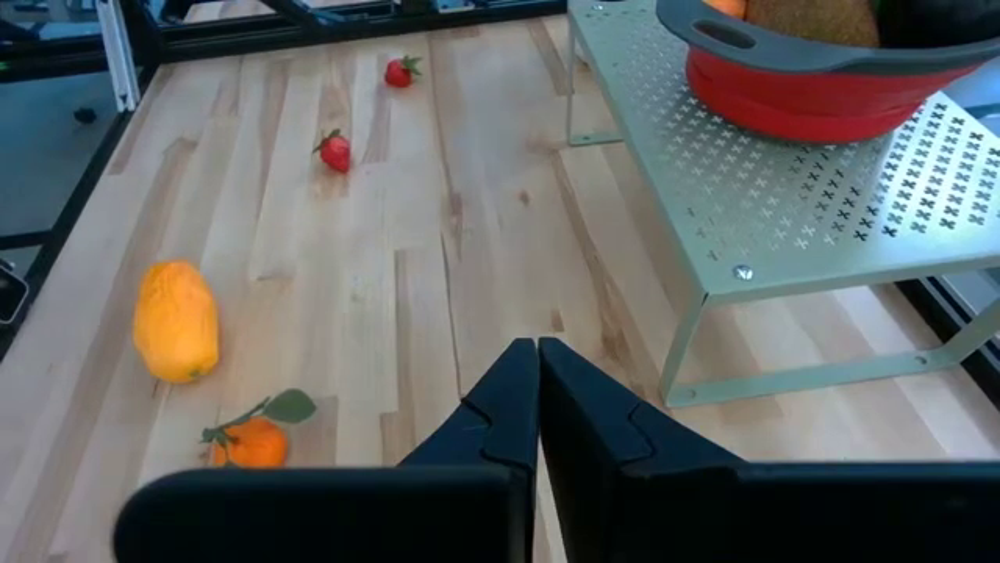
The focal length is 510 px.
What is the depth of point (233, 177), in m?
0.534
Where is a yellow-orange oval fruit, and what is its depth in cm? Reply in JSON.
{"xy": [175, 327], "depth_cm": 36.6}
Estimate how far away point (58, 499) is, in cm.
33.3
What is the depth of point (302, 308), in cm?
42.2
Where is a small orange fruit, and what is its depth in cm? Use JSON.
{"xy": [258, 440], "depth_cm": 32.5}
